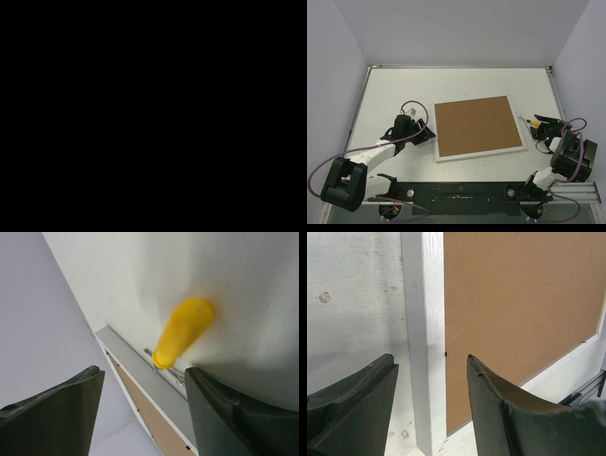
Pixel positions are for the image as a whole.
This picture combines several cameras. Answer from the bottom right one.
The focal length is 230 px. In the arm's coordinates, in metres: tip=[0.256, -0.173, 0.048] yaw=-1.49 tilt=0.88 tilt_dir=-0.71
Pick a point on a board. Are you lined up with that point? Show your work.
Board: pixel (520, 283)
Where the gripper would land if lowered vertically: (397, 342)
Offset right in the image ~ 0.134 m
Offset up in the image ~ 0.039 m
Image right, in the arm's axes = (cos(yaw), sin(yaw)) = (cos(-1.49), sin(-1.49)) = (0.081, -0.997)
Image up, in the arm's axes = (-sin(yaw), cos(yaw)) = (0.997, 0.081)
Move = offset right * image right + offset up * image up = 0.134 * (0.081, -0.997) + 0.039 * (0.997, 0.081) = (0.050, -0.130) m
Goal = tip + move = (0.256, -0.173) + (0.050, -0.130) = (0.306, -0.303) m
Distance to move = sqrt(0.050**2 + (-0.130)**2) = 0.139 m
Lined up (within 0.02 m)? 0.139 >= 0.02, so no
